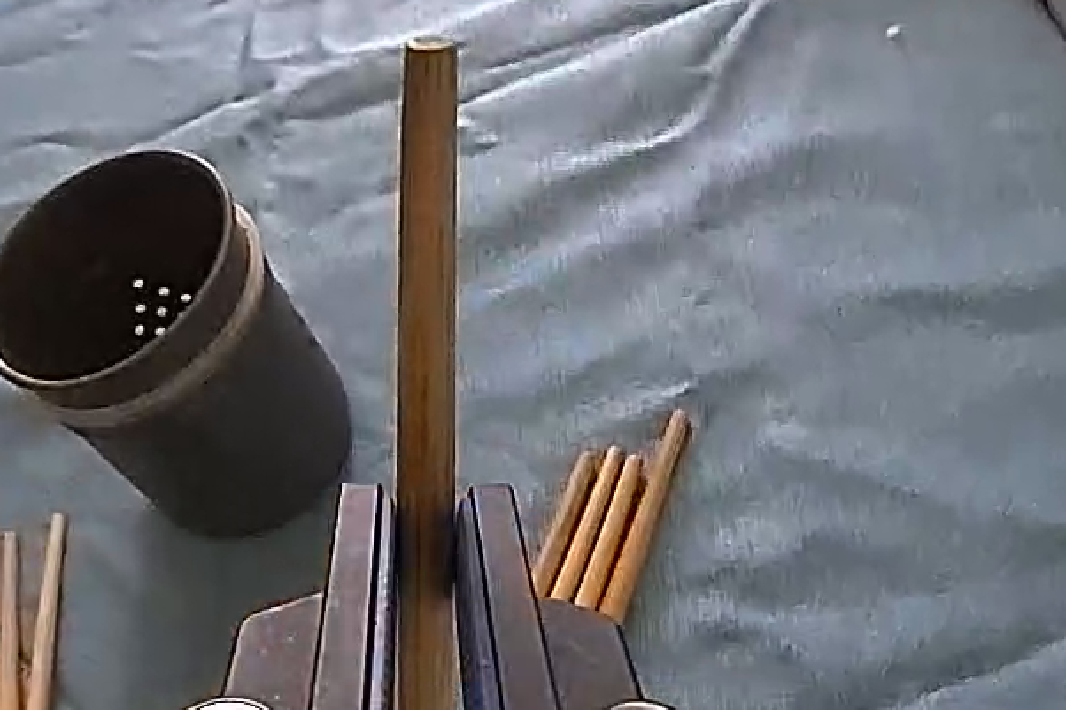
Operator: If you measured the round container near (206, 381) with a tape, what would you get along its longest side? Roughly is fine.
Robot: 12 cm
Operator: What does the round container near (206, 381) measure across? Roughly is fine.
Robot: 7 cm
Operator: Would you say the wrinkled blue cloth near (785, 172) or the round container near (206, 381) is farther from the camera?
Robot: the wrinkled blue cloth
